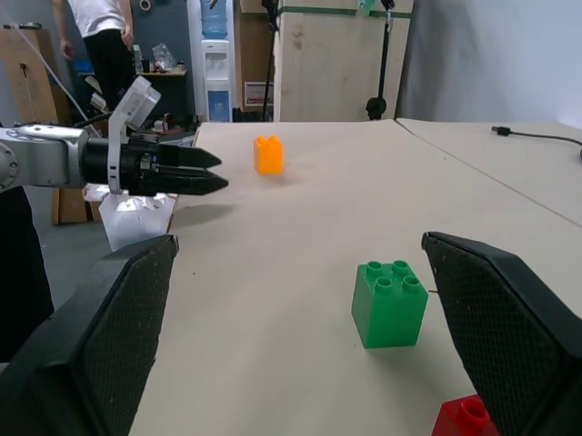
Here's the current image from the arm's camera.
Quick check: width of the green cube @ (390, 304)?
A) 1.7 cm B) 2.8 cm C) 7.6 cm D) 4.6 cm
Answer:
D
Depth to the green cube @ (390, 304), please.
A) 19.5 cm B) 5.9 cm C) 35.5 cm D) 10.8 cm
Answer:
A
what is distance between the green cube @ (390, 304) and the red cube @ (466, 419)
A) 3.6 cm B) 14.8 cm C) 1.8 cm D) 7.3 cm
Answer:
D
